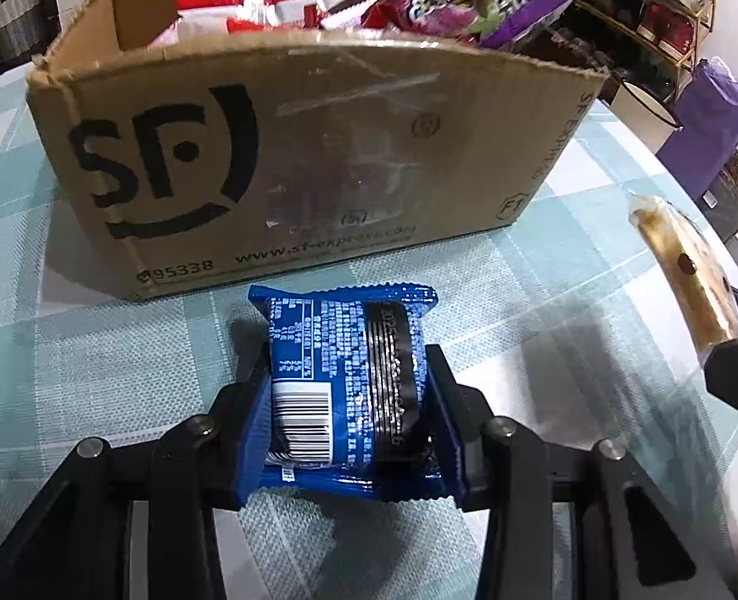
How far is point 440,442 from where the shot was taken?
0.307ft

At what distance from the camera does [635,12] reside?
3.406ft

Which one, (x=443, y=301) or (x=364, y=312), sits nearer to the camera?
(x=364, y=312)

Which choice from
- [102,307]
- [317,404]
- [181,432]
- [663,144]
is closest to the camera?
[181,432]

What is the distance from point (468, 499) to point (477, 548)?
0.102 meters

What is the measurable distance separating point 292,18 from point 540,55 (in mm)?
128

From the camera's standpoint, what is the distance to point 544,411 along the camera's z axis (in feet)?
0.585

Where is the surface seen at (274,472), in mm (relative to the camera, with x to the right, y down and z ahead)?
(-29, 55, 108)

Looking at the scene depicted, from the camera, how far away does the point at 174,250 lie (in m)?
0.144

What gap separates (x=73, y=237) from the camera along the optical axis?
0.582ft

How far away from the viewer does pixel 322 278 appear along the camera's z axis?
0.194m

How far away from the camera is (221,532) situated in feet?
0.417

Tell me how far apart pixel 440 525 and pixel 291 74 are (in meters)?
0.179

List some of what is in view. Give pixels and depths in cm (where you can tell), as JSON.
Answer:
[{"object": "cardboard box", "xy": [300, 164]}, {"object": "blue snack packet", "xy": [343, 381], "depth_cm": 11.2}]

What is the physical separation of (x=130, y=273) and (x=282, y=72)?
114mm

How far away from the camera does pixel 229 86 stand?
9.0 cm

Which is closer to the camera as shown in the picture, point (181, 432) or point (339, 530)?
point (181, 432)

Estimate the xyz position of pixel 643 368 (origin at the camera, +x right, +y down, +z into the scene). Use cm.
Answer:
(18.1, 5.1, 20.1)
